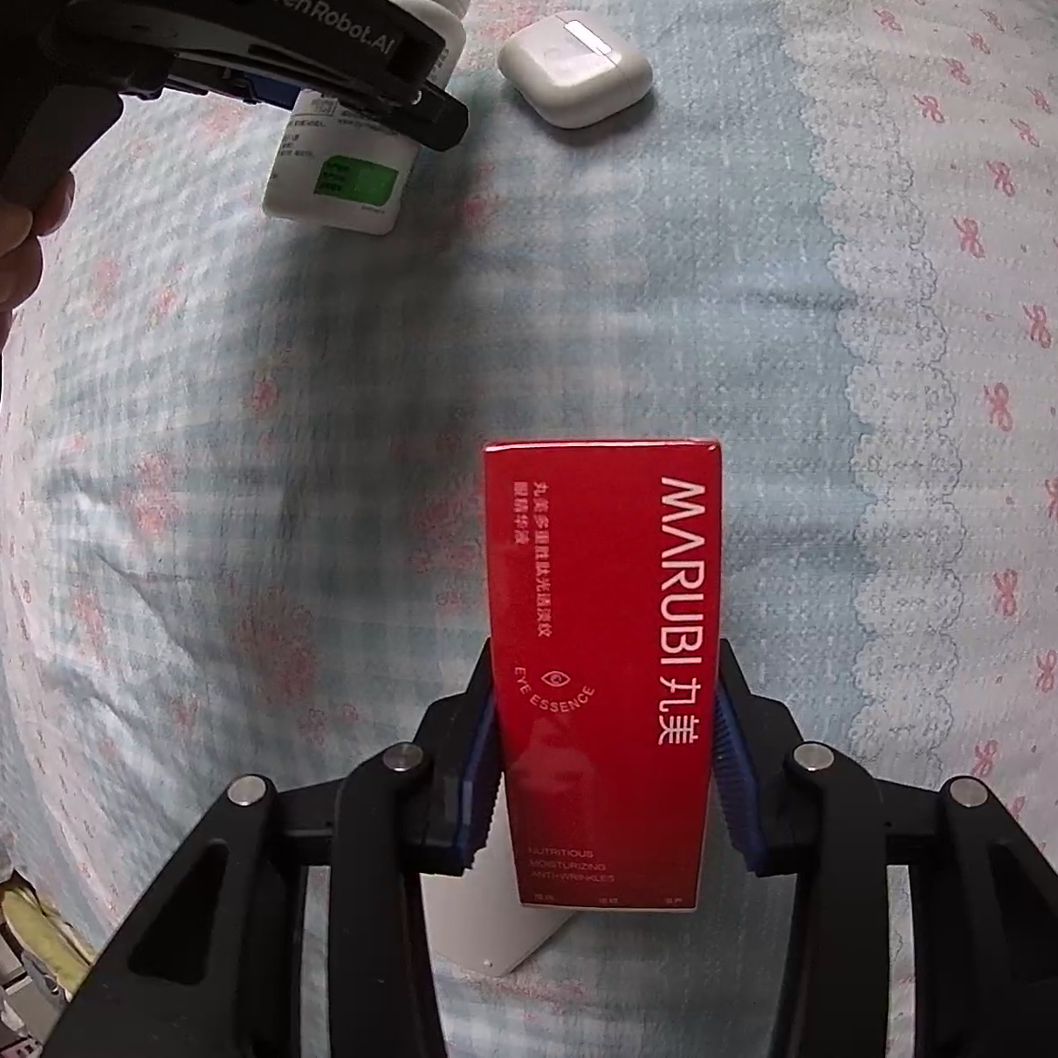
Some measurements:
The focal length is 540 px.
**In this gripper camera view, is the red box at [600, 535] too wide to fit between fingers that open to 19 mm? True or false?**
True.

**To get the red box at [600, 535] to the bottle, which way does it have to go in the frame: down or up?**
Up.

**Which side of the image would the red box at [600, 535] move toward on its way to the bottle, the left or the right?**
Left.

